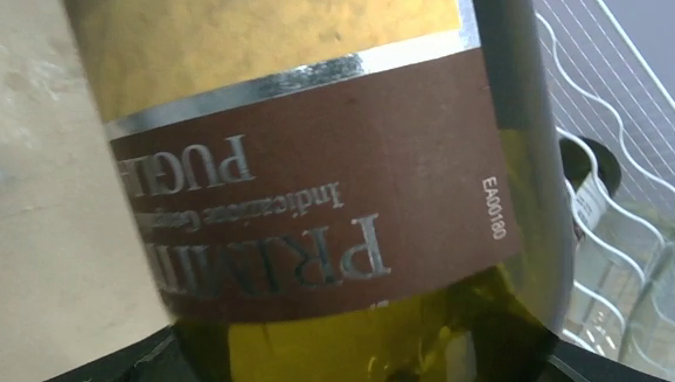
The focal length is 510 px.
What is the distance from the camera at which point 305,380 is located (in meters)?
0.08

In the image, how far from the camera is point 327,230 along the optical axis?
0.07 m

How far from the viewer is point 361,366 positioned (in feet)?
0.26

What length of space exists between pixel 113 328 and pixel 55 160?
0.12 m

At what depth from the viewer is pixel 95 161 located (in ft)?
1.15

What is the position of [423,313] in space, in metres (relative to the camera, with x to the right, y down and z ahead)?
(0.013, 0.019, 0.077)

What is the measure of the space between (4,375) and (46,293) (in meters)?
0.05

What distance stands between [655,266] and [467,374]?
1.235 ft

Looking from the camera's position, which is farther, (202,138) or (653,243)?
(653,243)

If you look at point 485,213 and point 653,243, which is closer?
point 485,213

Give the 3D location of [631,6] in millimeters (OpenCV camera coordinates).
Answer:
(252, -158, 419)

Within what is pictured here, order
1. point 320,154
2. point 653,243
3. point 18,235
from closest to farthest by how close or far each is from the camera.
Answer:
point 320,154 < point 18,235 < point 653,243

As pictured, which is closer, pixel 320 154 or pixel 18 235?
pixel 320 154

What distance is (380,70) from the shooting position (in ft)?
0.23

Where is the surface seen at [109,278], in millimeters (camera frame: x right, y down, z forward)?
(-153, 59, 344)

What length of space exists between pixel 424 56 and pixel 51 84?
34.8 centimetres

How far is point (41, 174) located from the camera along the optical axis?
0.34m

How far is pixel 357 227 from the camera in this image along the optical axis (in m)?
0.07

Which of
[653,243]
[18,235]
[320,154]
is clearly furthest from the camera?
[653,243]

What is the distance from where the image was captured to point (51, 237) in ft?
1.10

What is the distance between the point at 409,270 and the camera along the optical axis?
0.244 ft

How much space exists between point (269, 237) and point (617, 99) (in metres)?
0.41

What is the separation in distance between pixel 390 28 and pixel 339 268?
0.04m
